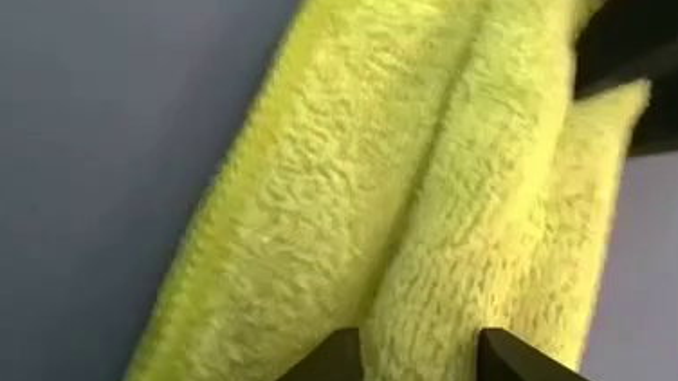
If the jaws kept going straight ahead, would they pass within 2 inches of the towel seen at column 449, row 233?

yes

